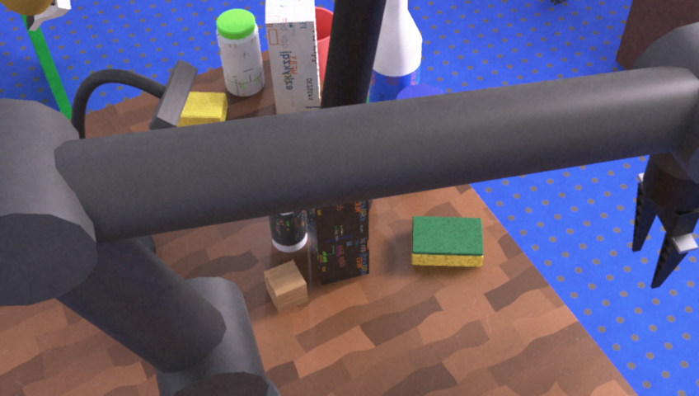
camera-to-sponge at pixel (447, 241) distance:
1.2 metres
camera-to-cube at pixel (286, 286) distance:
1.1 metres
camera-to-box at pixel (293, 54) distance:
1.3 metres
camera-to-jar at pixel (240, 52) distance:
1.3 metres
